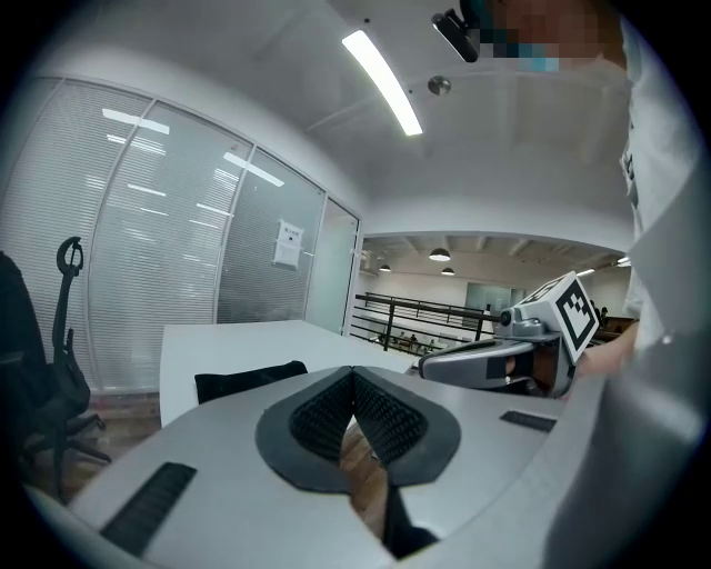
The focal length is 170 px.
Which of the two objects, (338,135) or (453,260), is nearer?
(338,135)

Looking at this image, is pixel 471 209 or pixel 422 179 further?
pixel 422 179

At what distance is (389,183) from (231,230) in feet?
8.035

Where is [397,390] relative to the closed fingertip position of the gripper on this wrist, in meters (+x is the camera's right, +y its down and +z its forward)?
(0.015, -0.001, -0.038)

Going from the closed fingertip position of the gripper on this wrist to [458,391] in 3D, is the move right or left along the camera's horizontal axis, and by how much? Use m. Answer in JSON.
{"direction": "right", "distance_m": 0.039}

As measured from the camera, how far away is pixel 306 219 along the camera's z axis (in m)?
1.733

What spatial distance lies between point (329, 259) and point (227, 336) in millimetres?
1603

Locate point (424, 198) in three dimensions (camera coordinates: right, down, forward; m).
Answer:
(1.080, -1.245, 2.133)

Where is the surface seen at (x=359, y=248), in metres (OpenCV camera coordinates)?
(0.149, -0.580, 2.633)

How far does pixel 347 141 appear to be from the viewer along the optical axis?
210.1cm

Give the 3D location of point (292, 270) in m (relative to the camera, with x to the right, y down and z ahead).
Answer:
(-0.596, -0.144, 1.679)

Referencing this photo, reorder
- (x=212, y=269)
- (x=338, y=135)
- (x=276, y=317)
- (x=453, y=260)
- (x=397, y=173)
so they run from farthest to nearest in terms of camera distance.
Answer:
(x=453, y=260)
(x=397, y=173)
(x=338, y=135)
(x=276, y=317)
(x=212, y=269)

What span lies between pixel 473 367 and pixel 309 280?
185.5 centimetres

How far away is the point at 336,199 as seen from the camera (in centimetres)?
205.0

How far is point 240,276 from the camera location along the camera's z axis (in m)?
1.267

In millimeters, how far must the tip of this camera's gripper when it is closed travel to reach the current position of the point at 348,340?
895

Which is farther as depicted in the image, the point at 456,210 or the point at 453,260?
the point at 453,260

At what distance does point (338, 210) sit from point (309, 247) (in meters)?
0.751

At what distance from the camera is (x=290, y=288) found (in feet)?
5.522

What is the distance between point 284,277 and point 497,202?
2.667m

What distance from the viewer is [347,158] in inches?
84.36

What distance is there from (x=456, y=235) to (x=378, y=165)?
182.6 cm

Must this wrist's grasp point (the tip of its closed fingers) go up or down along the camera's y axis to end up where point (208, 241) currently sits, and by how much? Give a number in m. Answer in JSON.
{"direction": "up", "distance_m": 0.378}

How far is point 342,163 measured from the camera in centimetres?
208.9

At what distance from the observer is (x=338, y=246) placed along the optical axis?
7.411 feet

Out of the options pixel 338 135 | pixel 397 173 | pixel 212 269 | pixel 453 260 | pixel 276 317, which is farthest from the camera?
pixel 453 260

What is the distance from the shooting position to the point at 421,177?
2.181 metres
